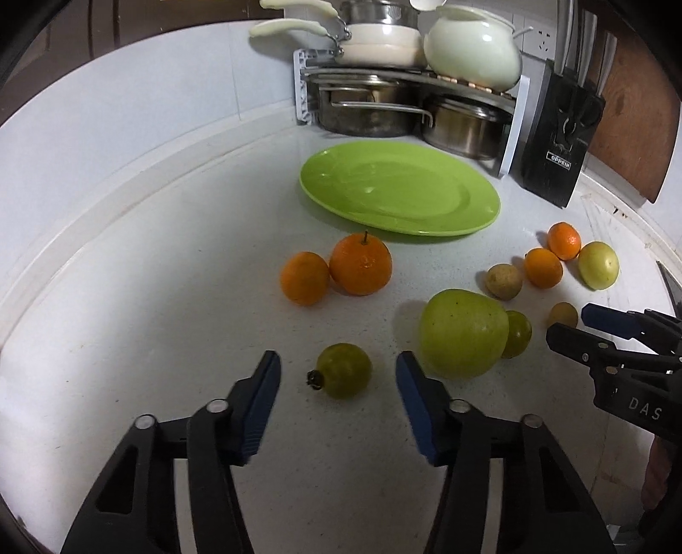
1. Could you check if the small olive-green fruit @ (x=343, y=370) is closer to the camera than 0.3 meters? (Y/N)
Y
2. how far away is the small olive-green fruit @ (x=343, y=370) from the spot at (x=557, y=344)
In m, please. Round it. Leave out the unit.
0.13
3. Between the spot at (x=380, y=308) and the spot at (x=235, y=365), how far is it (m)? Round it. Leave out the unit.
0.10
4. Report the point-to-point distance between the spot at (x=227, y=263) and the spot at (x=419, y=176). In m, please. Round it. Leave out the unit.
0.24
